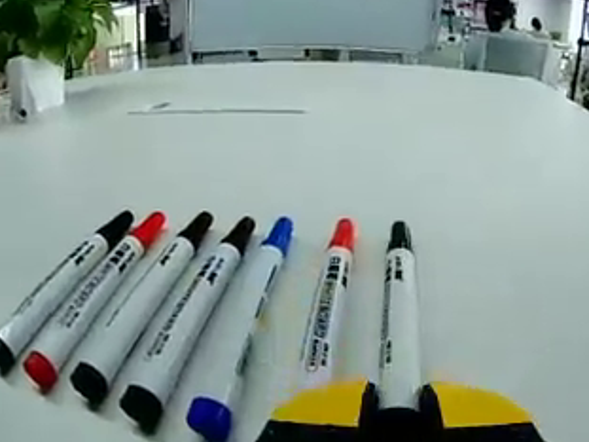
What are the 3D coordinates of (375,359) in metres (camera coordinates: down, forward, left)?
(0.053, 0.143, -0.029)

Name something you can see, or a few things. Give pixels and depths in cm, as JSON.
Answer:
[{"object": "table", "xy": [561, 232], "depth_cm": 20.7}]

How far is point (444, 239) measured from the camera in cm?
21.4

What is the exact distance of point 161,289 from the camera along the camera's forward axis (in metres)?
0.176

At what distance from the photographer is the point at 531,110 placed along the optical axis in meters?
0.506

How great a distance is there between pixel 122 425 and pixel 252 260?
100 millimetres

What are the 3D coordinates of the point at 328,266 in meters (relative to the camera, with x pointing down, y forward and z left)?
(0.021, 0.182, -0.015)

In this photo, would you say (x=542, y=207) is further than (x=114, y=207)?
No

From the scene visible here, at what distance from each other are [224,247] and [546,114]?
0.522 meters

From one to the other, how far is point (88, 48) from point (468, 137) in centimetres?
79.6

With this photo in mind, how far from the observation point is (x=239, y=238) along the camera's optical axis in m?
0.209

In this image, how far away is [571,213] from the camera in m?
0.226

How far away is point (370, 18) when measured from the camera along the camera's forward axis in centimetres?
116.6

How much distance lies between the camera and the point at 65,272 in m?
0.184

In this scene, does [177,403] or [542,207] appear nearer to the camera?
[177,403]

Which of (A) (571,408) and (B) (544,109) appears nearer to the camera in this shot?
(A) (571,408)

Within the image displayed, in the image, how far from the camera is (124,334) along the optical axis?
14.8 cm

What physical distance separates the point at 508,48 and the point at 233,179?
7.492 ft
